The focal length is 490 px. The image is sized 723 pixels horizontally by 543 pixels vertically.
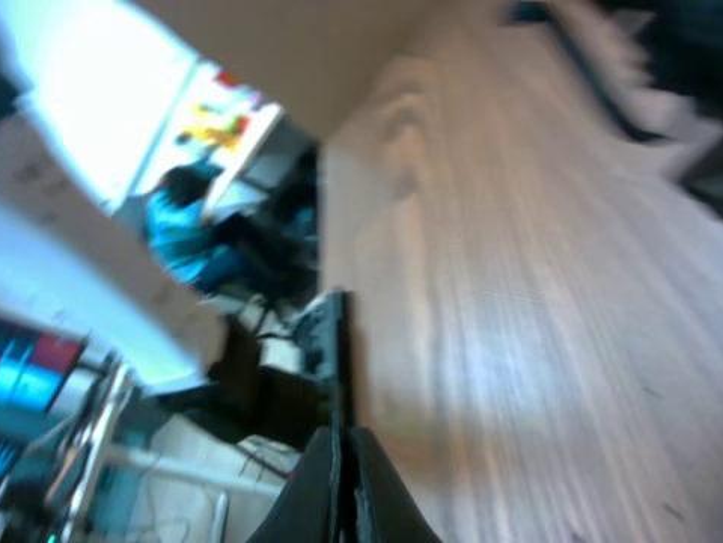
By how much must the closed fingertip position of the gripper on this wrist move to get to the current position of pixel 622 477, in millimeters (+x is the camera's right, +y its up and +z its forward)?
(129, -65, 143)

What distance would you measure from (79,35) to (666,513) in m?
2.784

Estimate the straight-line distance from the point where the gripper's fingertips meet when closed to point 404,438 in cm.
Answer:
29.8

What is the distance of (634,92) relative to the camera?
1.074 ft

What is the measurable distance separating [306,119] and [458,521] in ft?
2.212

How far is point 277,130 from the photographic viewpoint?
2175mm

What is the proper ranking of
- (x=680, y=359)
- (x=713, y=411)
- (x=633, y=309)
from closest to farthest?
(x=713, y=411) → (x=680, y=359) → (x=633, y=309)

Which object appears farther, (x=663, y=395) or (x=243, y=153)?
(x=243, y=153)

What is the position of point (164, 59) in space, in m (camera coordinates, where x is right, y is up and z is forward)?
(-0.966, 1.040, 2.354)

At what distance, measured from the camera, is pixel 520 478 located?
28.2 centimetres

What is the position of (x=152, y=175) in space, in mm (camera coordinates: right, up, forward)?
(-1050, 482, 2418)

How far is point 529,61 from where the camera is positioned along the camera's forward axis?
1.452ft

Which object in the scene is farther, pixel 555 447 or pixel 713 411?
pixel 555 447

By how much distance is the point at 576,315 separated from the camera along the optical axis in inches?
11.62

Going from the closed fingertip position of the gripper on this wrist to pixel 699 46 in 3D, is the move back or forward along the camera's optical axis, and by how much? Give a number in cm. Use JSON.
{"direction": "forward", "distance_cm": 4.8}

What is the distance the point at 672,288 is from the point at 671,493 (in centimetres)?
10.0

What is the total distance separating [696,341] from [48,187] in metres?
0.334

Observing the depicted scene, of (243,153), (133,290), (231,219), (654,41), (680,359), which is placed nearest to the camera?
(654,41)

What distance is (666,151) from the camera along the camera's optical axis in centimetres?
29.0

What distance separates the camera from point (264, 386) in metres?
0.403

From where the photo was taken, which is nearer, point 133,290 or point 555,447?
point 555,447

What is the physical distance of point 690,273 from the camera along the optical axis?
0.250 metres

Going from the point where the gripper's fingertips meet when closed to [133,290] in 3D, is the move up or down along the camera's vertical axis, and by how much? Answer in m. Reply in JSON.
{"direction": "up", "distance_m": 0.023}

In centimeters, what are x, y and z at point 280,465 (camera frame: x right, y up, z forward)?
(-6.7, -16.1, 40.4)

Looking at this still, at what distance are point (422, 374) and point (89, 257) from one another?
0.251 m

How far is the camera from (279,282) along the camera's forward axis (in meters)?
2.348

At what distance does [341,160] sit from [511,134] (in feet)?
1.185
